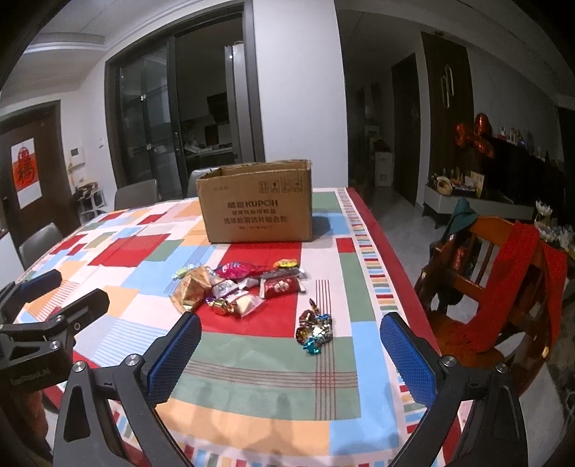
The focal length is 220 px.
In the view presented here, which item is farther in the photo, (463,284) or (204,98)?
(204,98)

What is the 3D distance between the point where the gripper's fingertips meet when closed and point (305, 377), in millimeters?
129

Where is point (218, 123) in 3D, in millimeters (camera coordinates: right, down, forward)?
(-1313, -2250, 3412)

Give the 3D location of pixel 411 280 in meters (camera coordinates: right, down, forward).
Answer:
(0.850, 0.228, 1.387)

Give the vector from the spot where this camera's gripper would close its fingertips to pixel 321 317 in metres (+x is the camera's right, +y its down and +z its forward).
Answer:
(0.036, 0.050, 0.135)

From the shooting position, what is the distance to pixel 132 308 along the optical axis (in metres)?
0.306

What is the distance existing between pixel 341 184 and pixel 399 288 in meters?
1.374

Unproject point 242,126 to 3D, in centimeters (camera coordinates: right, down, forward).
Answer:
(-38.9, -97.5, 156.4)

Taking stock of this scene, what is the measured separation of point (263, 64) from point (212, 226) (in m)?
1.406

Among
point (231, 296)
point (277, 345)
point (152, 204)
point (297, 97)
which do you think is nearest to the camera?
point (277, 345)

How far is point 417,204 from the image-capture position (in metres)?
2.521

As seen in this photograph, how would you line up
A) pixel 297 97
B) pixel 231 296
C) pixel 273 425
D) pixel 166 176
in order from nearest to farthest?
pixel 273 425
pixel 231 296
pixel 297 97
pixel 166 176

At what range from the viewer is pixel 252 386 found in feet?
0.656

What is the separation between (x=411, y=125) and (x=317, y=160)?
194.8cm

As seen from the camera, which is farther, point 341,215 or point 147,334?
point 341,215

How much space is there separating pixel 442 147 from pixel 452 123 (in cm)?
33.9

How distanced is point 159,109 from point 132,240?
5.232 feet

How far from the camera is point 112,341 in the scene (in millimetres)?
236

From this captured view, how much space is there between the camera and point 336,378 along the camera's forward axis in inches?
7.94

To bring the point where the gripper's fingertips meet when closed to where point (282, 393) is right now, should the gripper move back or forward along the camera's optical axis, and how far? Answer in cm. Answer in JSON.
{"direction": "forward", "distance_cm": 6.3}

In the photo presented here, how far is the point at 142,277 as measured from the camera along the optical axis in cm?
38.5

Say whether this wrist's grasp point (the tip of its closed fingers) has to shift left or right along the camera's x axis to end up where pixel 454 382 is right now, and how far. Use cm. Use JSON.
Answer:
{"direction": "right", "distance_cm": 5.5}

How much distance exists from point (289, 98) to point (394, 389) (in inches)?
63.34

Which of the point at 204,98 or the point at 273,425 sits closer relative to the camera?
the point at 273,425

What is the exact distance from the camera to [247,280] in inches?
13.36

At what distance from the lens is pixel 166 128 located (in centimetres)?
149.9

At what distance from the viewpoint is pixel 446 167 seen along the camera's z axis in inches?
78.03
